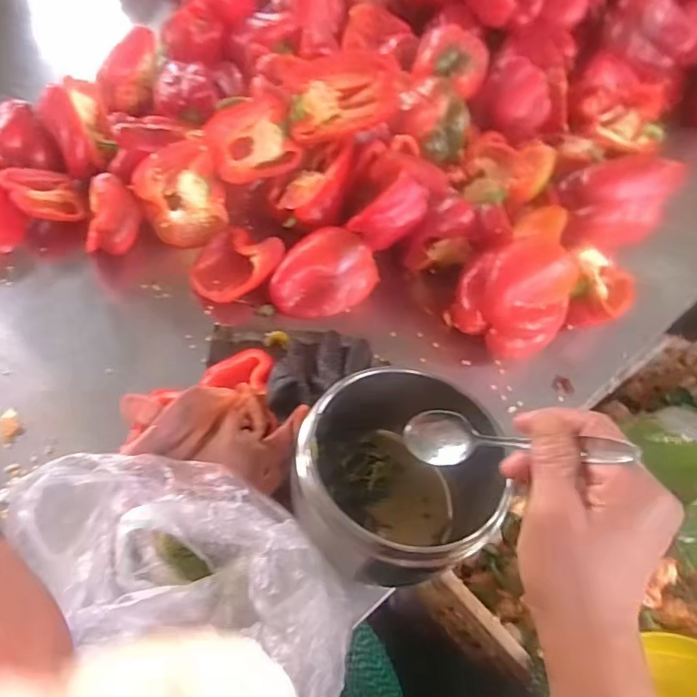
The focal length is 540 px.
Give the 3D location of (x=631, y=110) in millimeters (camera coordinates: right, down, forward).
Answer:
(366, -312, 864)

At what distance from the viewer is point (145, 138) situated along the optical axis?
607 millimetres

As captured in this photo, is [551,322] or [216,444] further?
[551,322]

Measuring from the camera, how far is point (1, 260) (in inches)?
22.83

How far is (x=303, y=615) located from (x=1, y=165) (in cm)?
63.1

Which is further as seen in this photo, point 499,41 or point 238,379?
point 499,41

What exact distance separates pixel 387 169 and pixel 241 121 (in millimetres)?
175

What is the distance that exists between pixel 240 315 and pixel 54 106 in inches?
13.58

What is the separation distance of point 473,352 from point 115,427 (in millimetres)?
395

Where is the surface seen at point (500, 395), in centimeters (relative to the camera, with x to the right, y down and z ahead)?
(15.0, 5.3, 60.1)

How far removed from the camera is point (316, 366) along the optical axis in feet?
1.772

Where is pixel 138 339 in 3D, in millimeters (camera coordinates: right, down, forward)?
(-228, -9, 555)

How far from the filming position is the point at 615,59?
2.930 feet

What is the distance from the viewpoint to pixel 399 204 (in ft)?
1.985

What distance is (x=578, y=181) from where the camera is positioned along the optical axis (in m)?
0.735

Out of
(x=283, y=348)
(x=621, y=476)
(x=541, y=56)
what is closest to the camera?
(x=621, y=476)

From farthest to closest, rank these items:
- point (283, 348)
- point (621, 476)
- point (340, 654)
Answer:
point (283, 348)
point (340, 654)
point (621, 476)

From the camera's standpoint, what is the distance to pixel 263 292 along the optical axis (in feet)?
1.972

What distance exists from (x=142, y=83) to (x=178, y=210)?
25.7cm

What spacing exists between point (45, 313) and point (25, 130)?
0.255m

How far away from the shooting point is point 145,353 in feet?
1.794

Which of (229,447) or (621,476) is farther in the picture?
(229,447)

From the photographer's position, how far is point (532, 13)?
34.27 inches
